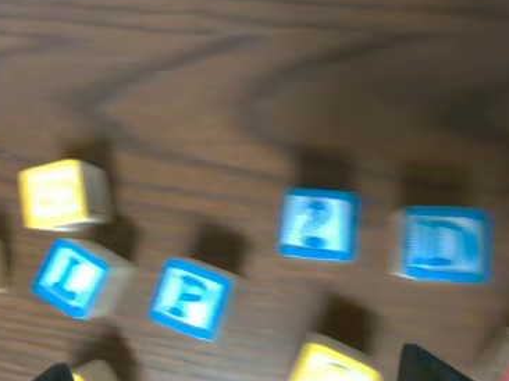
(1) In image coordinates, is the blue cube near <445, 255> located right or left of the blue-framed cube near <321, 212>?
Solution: Right.
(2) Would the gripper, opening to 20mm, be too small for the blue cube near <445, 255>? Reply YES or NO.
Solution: YES.
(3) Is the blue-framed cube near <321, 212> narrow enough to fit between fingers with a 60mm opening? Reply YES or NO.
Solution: YES.
